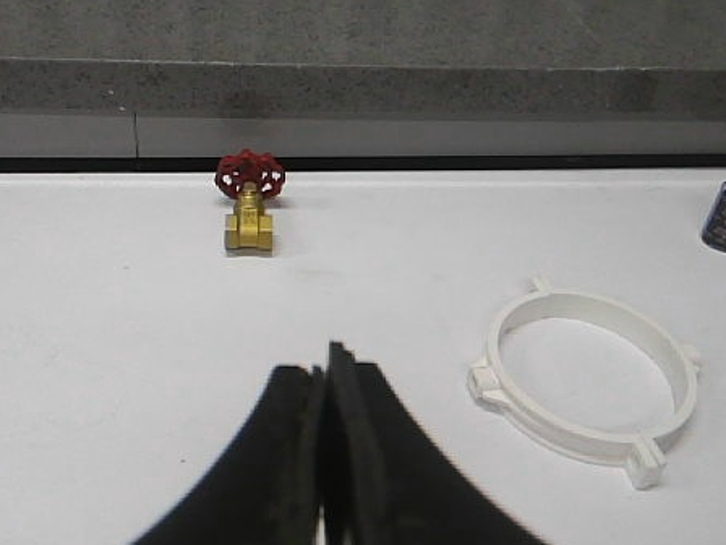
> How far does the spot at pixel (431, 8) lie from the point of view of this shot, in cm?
It's about 65.4 centimeters away.
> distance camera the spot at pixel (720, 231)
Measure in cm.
59.5 centimeters, roughly.
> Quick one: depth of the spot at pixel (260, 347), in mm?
491 millimeters from the camera.
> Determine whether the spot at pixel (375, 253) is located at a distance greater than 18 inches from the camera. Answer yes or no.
Yes.
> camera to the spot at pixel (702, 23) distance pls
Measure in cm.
Its depth is about 69.4 centimeters.
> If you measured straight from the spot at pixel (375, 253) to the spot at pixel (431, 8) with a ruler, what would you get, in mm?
The distance is about 226 millimeters.
